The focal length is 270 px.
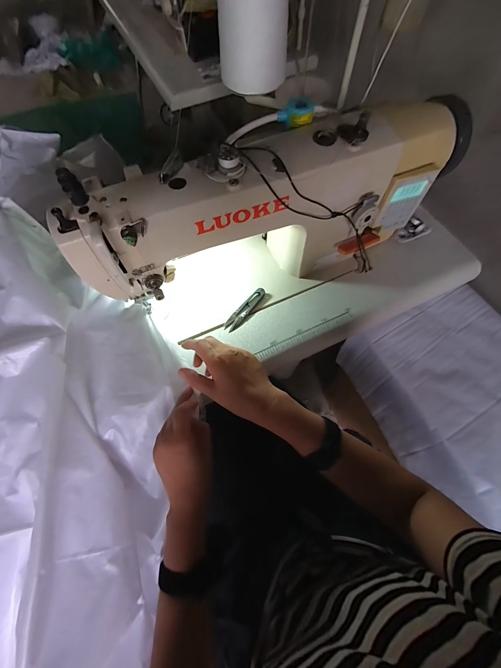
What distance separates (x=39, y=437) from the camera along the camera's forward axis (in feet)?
1.116

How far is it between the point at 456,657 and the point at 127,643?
408 millimetres

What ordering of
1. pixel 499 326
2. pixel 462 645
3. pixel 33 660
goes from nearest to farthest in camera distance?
pixel 462 645 < pixel 33 660 < pixel 499 326

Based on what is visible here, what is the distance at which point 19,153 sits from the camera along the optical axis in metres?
1.057

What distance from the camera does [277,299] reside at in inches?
20.01

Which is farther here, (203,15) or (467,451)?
(203,15)

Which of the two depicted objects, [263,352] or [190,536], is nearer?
[190,536]

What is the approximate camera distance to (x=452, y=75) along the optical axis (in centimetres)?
66.4

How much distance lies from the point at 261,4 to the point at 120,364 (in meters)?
0.726

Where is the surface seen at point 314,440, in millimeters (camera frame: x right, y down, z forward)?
(79, 132, 335)

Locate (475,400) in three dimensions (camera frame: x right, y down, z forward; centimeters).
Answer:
(51.5, 15.2, 61.7)

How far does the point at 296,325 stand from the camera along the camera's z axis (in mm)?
486

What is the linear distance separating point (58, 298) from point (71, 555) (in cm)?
34.9

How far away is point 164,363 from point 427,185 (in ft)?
1.632

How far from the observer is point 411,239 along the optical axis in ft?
1.831

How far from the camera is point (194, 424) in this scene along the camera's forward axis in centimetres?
37.2

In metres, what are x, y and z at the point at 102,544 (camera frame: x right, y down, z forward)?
(-0.196, 0.278, 0.357)

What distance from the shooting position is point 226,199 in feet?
1.062

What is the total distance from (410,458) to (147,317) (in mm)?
732

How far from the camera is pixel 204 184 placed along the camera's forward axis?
32.0 centimetres

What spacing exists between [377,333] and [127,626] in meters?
0.698

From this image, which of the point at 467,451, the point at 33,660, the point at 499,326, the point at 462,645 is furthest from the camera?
the point at 499,326
